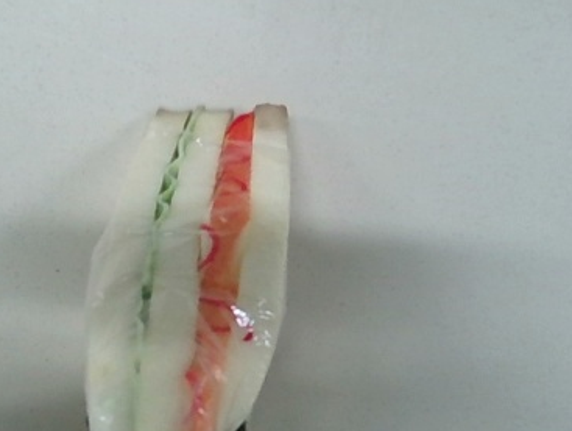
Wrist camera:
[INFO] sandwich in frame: Yes.
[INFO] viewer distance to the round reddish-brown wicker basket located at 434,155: No round reddish-brown wicker basket in this image.
